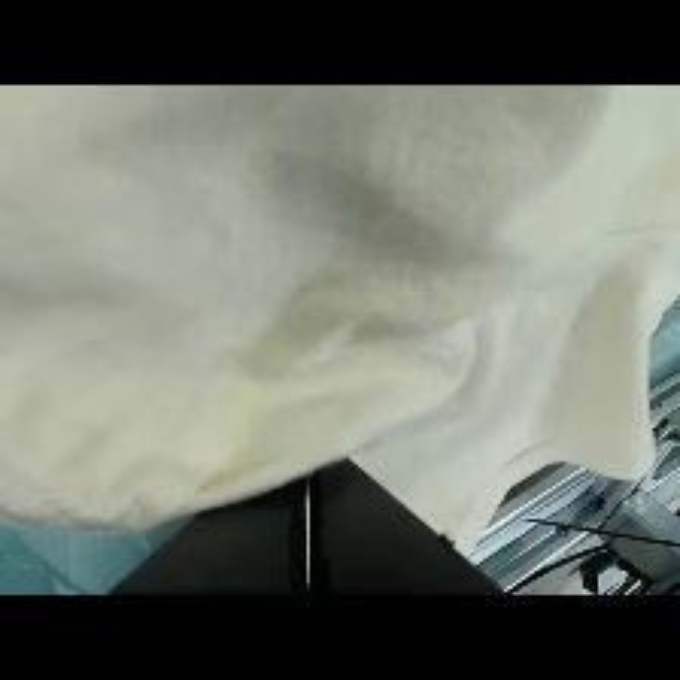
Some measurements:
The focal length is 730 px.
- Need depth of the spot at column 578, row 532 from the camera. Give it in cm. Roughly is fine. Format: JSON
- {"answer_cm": 43}
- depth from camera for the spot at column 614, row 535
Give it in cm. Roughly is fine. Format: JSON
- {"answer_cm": 42}
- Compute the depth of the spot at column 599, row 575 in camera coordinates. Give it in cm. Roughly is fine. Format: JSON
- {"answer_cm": 43}
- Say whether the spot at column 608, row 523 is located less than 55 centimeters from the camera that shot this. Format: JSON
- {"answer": true}
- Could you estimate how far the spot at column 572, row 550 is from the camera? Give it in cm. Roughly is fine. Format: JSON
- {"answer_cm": 44}
